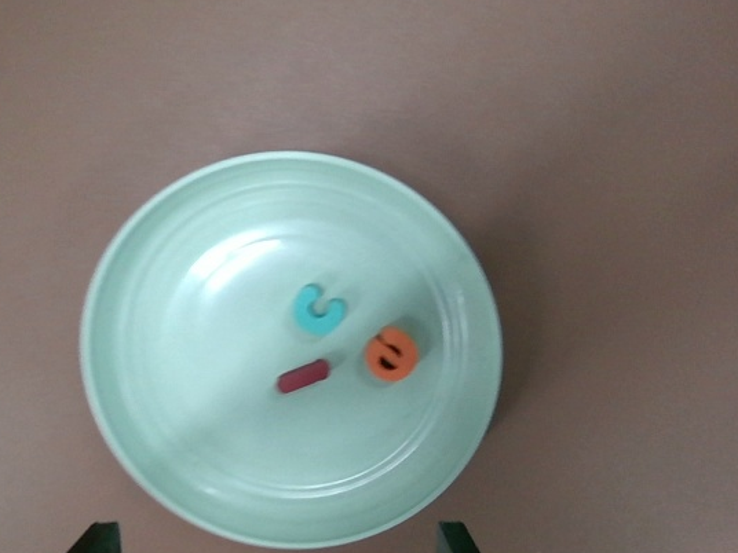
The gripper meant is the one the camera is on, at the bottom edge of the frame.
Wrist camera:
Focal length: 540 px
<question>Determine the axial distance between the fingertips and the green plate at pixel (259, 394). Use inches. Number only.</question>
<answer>4.3</answer>
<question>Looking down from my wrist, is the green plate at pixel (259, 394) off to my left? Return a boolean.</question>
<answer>true</answer>
